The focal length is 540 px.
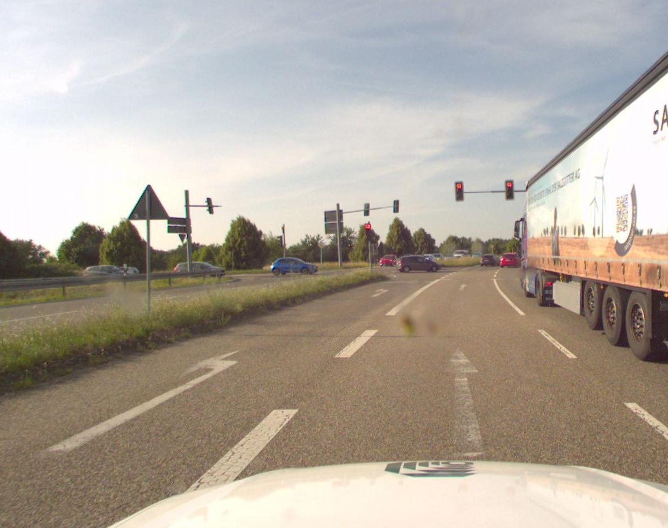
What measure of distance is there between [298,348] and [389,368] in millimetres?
2469

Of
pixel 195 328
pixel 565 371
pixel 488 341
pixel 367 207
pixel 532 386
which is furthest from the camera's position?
pixel 367 207

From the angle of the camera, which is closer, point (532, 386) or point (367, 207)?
point (532, 386)

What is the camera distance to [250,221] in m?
77.8

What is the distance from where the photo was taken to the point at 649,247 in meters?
6.59

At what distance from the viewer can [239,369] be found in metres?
7.77

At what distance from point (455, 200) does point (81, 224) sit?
66157 mm

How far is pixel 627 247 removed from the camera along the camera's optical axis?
7.47 metres

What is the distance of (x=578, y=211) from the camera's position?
10.4 m

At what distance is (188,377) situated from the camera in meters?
7.42

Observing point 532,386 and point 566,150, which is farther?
point 566,150

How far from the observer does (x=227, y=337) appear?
1102 centimetres

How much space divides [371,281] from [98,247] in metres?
54.1

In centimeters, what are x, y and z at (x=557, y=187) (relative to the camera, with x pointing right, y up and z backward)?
(545, 182, -1241)

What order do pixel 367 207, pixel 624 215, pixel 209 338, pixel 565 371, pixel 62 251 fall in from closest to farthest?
pixel 565 371 → pixel 624 215 → pixel 209 338 → pixel 367 207 → pixel 62 251

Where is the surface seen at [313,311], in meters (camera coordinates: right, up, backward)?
(-0.47, -1.32, -15.47)

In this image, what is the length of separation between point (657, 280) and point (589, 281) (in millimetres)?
3569

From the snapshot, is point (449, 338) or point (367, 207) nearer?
point (449, 338)

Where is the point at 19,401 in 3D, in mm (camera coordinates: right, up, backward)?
(-3330, -1466, -6550)

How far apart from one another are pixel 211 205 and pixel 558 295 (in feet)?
134

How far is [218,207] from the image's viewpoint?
50.7m

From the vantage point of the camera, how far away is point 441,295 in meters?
20.6

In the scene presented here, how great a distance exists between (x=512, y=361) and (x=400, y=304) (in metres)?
9.66
